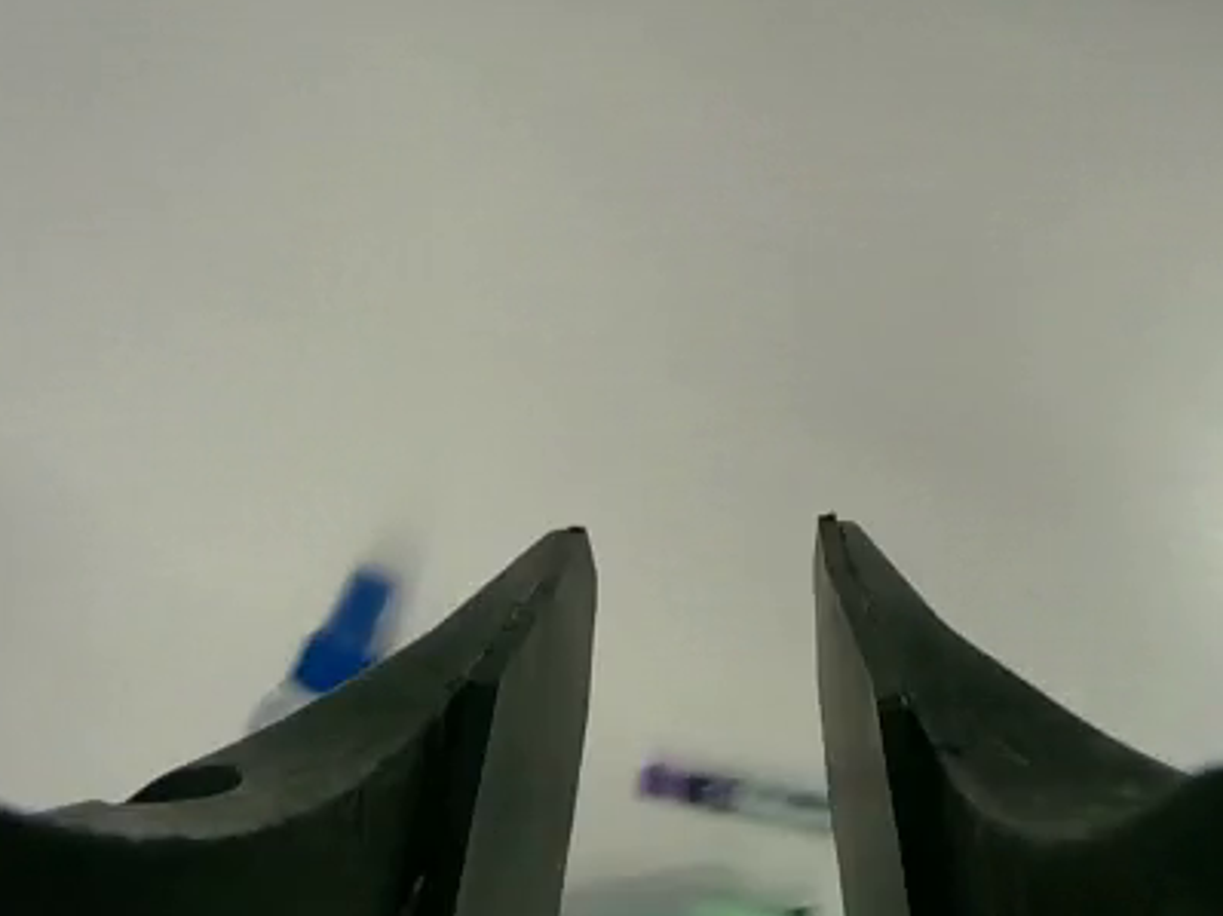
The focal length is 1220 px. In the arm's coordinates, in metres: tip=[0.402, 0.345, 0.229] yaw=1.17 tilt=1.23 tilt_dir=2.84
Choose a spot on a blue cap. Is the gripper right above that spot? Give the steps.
Blue cap: pixel (341, 647)
Spot straight below the gripper: (932, 699)
Error right in the picture ≈ -0.178 m
Error up in the picture ≈ 0.021 m
Picture right, in the arm's axes = (cos(yaw), sin(yaw)) = (cos(1.17), sin(1.17)) = (0.390, 0.921)
Picture up, in the arm's axes = (-sin(yaw), cos(yaw)) = (-0.921, 0.390)
Move = error right * picture right + error up * picture up = -0.178 * (0.390, 0.921) + 0.021 * (-0.921, 0.390) = (-0.089, -0.156) m
New position = tip + move = (0.402, 0.345) + (-0.089, -0.156) = (0.313, 0.189) m
Distance to move = sqrt((-0.089)^2 + (-0.156)^2) = 0.180 m
Lined up (within 0.02 m)? 0.180 >= 0.02, so no
